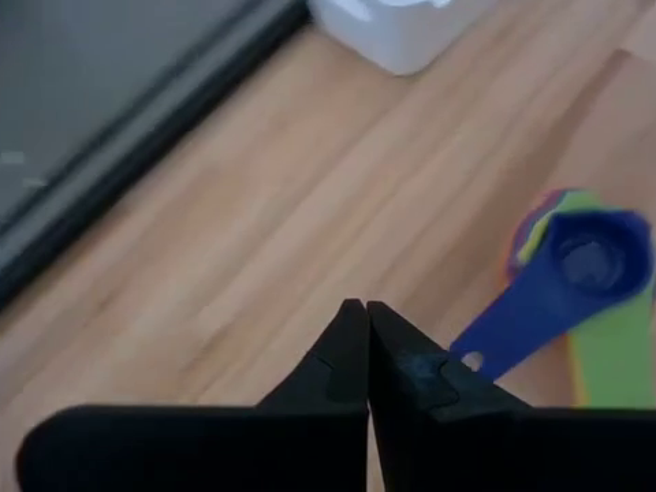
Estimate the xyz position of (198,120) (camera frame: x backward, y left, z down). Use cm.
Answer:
(-40.6, 11.8, -11.4)

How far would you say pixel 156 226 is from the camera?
374 millimetres

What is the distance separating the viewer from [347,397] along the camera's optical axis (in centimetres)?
6.1

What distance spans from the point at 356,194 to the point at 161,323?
18.1 cm

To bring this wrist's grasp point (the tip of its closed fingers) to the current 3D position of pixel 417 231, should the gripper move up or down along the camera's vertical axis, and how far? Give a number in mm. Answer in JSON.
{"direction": "up", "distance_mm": 31}

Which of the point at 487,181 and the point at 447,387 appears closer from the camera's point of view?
the point at 447,387

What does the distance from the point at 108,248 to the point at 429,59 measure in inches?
12.60

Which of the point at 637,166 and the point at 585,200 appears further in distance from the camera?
the point at 637,166

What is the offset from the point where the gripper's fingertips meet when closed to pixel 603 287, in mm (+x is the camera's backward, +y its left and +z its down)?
(-130, -140, 3)

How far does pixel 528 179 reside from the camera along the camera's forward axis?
13.23 inches

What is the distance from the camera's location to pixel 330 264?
0.336 metres

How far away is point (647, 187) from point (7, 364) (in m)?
0.506

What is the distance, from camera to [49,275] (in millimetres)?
373

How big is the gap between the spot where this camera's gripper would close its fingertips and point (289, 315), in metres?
0.223

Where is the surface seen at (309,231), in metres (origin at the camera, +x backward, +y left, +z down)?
(-0.349, 0.014, -0.011)

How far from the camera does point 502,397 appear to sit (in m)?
0.064

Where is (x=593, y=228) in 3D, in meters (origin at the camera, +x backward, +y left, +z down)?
(-0.246, -0.150, -0.010)

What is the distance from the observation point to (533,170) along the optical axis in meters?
0.338

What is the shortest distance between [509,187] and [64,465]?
1.134 ft

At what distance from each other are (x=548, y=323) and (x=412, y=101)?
0.227m

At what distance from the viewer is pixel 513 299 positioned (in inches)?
9.38

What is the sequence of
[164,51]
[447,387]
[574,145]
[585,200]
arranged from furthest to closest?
[164,51], [574,145], [585,200], [447,387]

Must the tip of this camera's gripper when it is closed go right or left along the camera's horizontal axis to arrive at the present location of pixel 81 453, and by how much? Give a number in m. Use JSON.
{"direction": "left", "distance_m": 0.031}

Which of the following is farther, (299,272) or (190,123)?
(190,123)

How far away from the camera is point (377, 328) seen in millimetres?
88

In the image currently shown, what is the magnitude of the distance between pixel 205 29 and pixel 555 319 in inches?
18.74

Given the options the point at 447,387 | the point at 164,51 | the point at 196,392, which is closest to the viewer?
the point at 447,387
